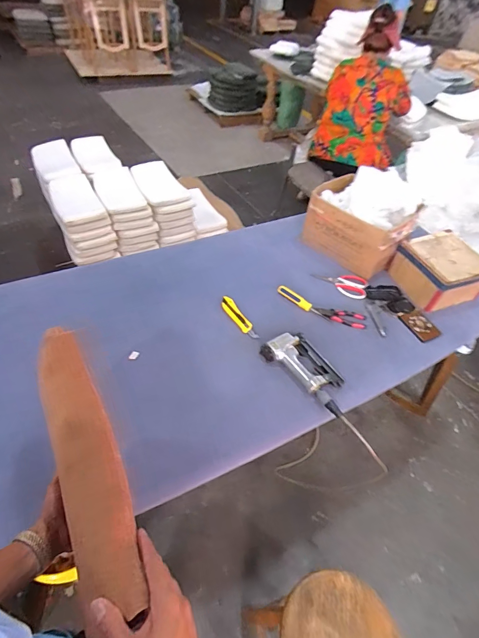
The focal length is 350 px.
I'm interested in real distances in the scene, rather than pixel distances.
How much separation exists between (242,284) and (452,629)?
1.38 m

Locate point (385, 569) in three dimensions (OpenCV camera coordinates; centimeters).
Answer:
(51.7, 88.5, 124.9)

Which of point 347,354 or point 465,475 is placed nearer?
point 347,354

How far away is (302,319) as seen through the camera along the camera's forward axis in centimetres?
105.0

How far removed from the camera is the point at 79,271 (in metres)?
1.16

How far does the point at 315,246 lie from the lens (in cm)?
129.3

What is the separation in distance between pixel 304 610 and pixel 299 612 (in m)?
0.01

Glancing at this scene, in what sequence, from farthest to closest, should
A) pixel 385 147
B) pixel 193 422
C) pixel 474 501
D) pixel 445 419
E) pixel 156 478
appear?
1. pixel 385 147
2. pixel 445 419
3. pixel 474 501
4. pixel 193 422
5. pixel 156 478

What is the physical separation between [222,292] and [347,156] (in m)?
1.69

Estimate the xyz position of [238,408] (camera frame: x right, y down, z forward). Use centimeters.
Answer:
(-0.2, 22.0, 86.4)

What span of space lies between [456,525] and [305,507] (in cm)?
59.3

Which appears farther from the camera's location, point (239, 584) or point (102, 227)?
point (102, 227)

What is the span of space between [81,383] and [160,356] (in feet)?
1.38

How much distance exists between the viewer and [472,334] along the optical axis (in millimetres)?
1104

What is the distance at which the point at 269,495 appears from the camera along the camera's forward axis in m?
1.46

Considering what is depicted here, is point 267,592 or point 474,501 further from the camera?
point 474,501

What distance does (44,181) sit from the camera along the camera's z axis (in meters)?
2.10

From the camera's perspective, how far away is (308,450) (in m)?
1.56

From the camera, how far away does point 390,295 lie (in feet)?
3.74

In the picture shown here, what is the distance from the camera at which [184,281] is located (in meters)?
1.15

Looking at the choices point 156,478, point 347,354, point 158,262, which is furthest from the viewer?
point 158,262

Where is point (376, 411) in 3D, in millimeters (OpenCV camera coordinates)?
(683, 465, 1770)

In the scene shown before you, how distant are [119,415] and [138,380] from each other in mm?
92
